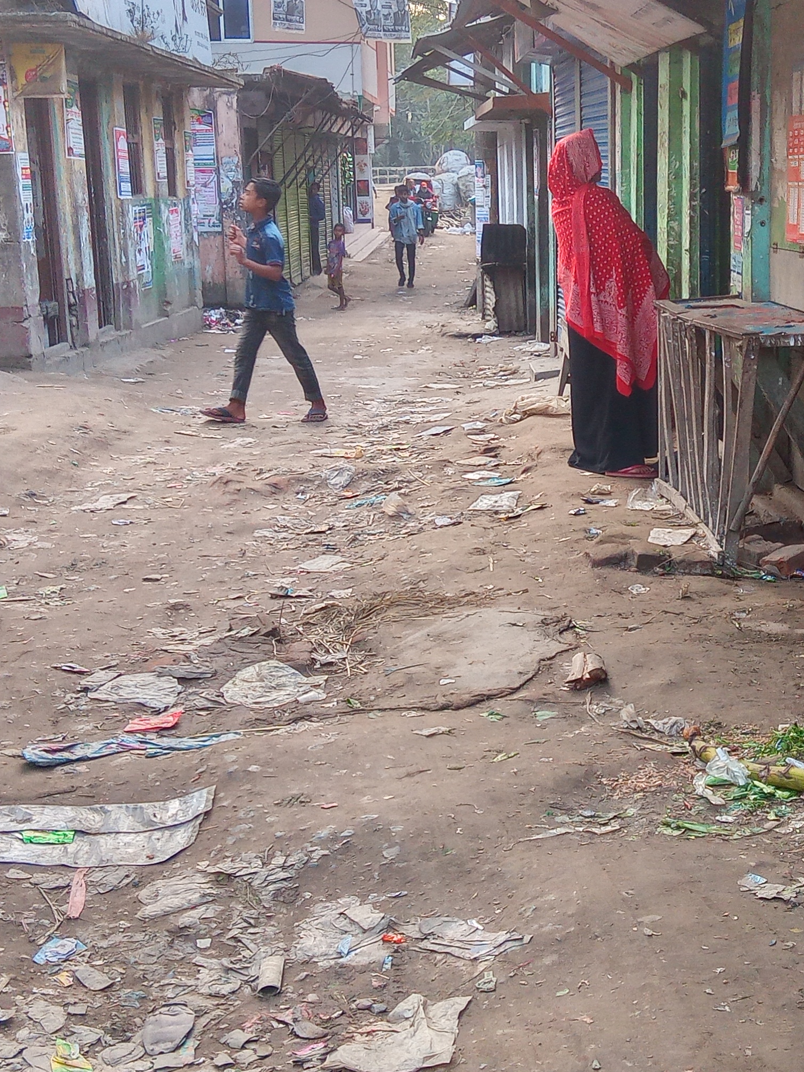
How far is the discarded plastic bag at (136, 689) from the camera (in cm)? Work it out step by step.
Edges: (97, 687), (177, 701)
Real size ≈ 28.6 cm
Apparent size = sqrt((177 - 97)^2 + (701 - 687)^2) = 81 px
Focal length ≈ 1560 px
Depth = focal length * real size / apparent size = 1560 * 28.6 / 81 = 550.8 cm
